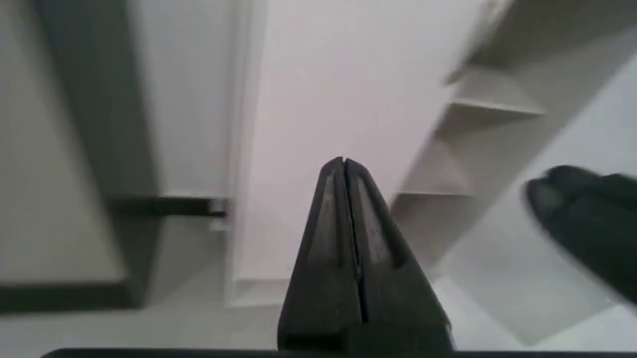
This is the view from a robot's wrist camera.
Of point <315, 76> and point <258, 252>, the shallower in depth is point <315, 76>.
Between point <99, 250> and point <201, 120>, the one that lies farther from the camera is point <201, 120>.
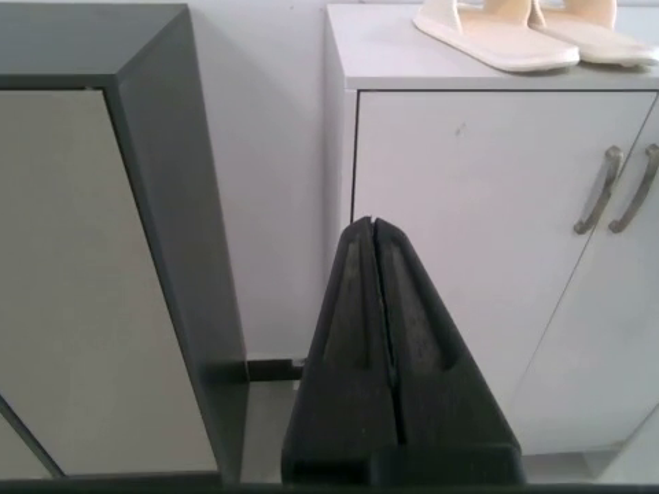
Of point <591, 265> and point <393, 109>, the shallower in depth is point <393, 109>.
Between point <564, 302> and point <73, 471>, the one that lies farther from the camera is point <73, 471>.
